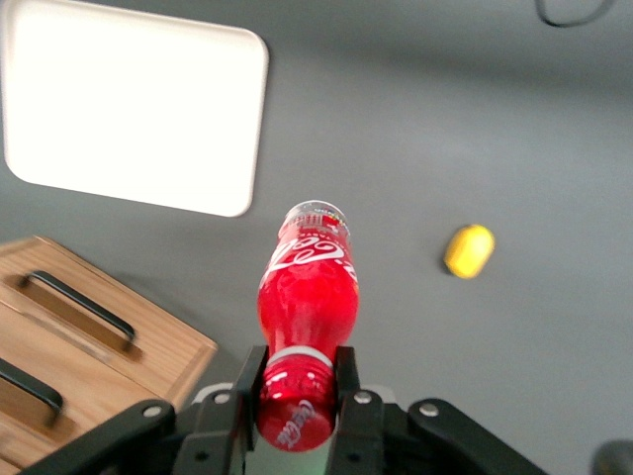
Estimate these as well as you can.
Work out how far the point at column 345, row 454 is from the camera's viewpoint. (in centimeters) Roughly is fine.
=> 8
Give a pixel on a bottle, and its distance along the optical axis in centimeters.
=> column 308, row 292, 18 cm
